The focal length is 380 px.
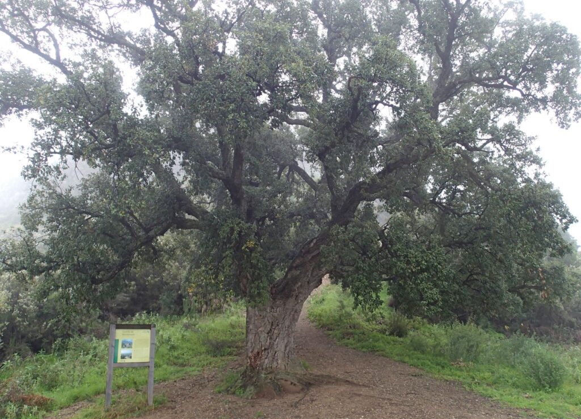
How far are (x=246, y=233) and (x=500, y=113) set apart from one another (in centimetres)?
785

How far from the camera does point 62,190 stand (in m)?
9.55

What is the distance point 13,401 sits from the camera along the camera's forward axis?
699 cm

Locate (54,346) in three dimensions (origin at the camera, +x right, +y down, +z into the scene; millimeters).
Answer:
(-7289, 4226, 11859)

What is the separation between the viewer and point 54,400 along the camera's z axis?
747cm

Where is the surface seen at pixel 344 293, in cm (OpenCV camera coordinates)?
(273, 430, 1961)

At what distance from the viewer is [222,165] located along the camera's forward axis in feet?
32.5

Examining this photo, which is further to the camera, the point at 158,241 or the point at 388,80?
the point at 158,241

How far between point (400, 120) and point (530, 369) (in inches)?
246

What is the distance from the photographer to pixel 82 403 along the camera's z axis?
7.51 metres

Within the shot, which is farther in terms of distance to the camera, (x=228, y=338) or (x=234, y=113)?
(x=228, y=338)

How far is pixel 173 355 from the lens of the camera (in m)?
10.7

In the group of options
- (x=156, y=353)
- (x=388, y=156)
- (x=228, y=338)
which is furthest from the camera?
(x=228, y=338)

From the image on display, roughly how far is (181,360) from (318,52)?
901cm

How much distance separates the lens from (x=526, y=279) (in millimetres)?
8516

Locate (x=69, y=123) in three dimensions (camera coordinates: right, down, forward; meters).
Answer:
(-4.01, -1.56, 6.98)

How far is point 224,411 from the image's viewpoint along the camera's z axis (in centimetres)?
675

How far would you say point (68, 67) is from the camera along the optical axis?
9289mm

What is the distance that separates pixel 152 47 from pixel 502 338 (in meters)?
14.6

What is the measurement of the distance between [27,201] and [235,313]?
972 centimetres

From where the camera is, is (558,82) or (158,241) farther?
(158,241)

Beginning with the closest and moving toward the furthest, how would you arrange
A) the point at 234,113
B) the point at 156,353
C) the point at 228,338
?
the point at 234,113 → the point at 156,353 → the point at 228,338

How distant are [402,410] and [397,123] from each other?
532cm
